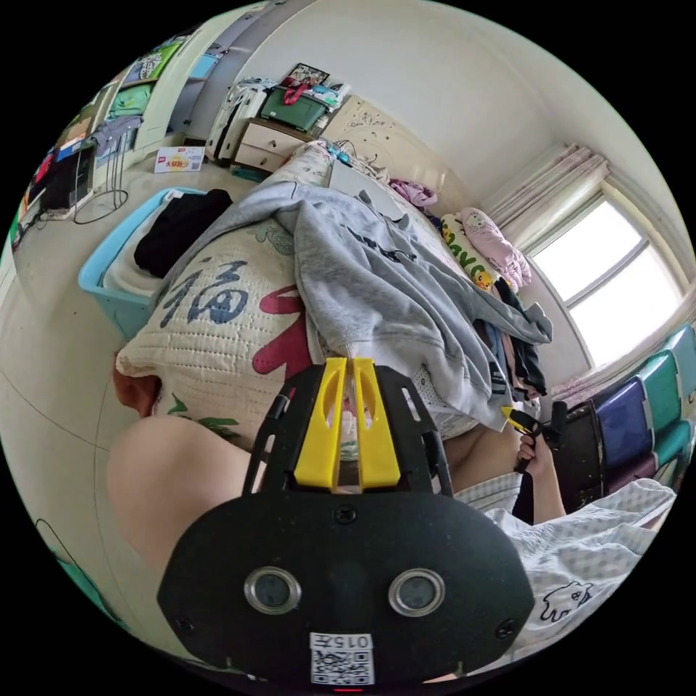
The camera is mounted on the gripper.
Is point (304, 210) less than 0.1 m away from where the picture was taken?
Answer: no
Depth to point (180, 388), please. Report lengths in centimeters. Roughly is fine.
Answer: 15 cm
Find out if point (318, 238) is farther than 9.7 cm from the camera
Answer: yes
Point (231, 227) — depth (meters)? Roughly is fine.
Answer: 0.22 m
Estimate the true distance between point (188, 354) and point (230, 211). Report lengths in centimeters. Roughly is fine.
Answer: 22 cm
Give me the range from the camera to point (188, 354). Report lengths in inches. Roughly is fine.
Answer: 6 in
